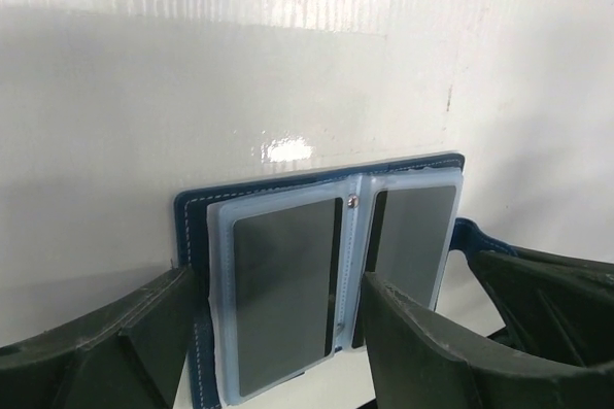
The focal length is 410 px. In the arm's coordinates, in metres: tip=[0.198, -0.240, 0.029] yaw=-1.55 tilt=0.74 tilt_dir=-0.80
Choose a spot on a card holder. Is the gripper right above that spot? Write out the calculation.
Card holder: pixel (276, 248)
Spot straight below the gripper: (258, 262)
Offset right in the picture ≈ 0.008 m
Offset up in the picture ≈ 0.003 m
Picture right, in the arm's axes = (cos(yaw), sin(yaw)) = (cos(-1.55), sin(-1.55)) = (0.021, -1.000)
Picture up, in the arm's axes = (-sin(yaw), cos(yaw)) = (1.000, 0.021)
Move = offset right * picture right + offset up * picture up = 0.008 * (0.021, -1.000) + 0.003 * (1.000, 0.021) = (0.003, -0.008) m
Target = tip + move = (0.198, -0.240) + (0.003, -0.008) = (0.201, -0.248) m
Length of the move = sqrt(0.003^2 + (-0.008)^2) = 0.009 m
Lined up (within 0.02 m)? 0.009 < 0.02, so yes
